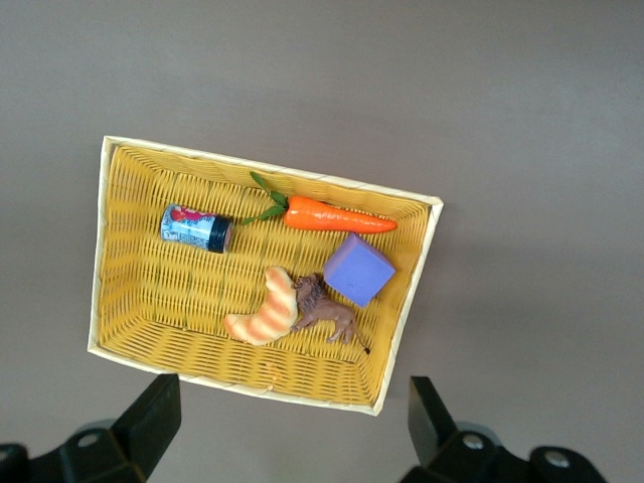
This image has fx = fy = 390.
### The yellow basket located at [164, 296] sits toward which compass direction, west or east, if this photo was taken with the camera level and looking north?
West.

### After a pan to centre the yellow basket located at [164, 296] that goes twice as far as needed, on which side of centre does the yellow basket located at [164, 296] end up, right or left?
Right.

